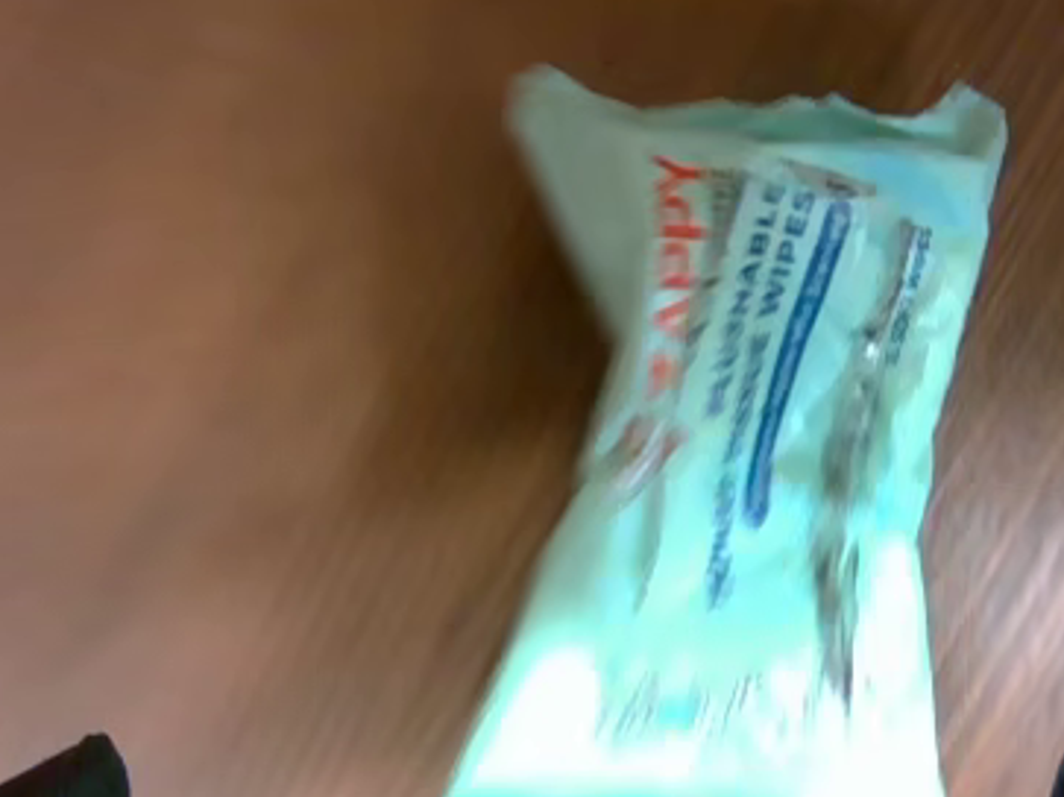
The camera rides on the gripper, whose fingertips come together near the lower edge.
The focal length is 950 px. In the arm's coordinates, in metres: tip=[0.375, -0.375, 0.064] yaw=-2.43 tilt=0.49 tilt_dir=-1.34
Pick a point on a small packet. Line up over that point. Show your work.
Small packet: at (702, 736)
Going straight down, the gripper lands at: (516, 692)
Error right in the image ≈ 0.027 m
Error up in the image ≈ -0.007 m
Image right, in the arm's axes = (cos(yaw), sin(yaw)) = (cos(-2.43), sin(-2.43)) = (-0.757, -0.653)
Image up, in the arm's axes = (-sin(yaw), cos(yaw)) = (0.653, -0.757)
Move = error right * image right + error up * image up = 0.027 * (-0.757, -0.653) + (-0.007) * (0.653, -0.757) = (-0.025, -0.012) m
Target = tip + move = (0.375, -0.375) + (-0.025, -0.012) = (0.350, -0.387) m
Distance to move = sqrt((-0.025)^2 + (-0.012)^2) = 0.028 m
Lined up before moving (within 0.02 m)? 0.028 >= 0.02, so no
